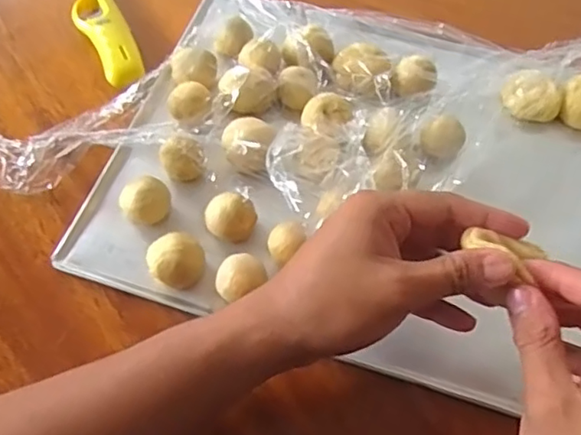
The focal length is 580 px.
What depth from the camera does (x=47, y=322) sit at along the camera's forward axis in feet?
1.249

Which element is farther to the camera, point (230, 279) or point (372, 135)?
point (372, 135)

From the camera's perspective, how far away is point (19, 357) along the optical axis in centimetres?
37.1

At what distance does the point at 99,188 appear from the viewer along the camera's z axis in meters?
0.438

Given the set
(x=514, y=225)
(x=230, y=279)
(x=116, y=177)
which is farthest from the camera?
(x=116, y=177)

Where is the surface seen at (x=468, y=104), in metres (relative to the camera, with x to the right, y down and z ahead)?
(0.138, -0.088, 0.459)

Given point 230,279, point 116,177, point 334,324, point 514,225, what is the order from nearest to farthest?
point 334,324, point 514,225, point 230,279, point 116,177

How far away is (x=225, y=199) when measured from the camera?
40.9 cm

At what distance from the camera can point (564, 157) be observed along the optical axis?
0.485 m

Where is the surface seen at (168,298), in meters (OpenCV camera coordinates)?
(-0.085, 0.056, 0.398)

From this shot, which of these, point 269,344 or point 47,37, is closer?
point 269,344

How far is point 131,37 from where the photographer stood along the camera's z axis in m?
0.508

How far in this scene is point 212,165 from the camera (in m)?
0.456

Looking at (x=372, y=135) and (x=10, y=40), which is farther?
(x=10, y=40)

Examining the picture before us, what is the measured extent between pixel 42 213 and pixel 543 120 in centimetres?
41.5

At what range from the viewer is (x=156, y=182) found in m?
0.409

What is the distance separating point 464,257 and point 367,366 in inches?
4.37

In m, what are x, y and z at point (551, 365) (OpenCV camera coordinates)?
(0.124, 0.071, 0.289)

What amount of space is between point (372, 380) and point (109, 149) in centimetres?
25.9

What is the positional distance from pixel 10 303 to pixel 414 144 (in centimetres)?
33.2

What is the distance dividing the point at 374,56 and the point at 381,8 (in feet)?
0.407

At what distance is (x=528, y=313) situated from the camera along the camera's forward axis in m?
0.310

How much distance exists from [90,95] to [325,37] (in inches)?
8.45
